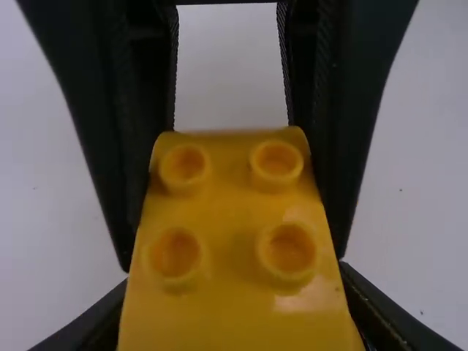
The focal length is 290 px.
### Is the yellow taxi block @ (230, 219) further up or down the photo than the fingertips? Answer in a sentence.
The yellow taxi block @ (230, 219) is further up in the photo.

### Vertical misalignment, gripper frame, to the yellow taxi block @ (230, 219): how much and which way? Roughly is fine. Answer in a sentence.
In the gripper frame, the vertical correction needed to align with the yellow taxi block @ (230, 219) is 4 centimetres up.

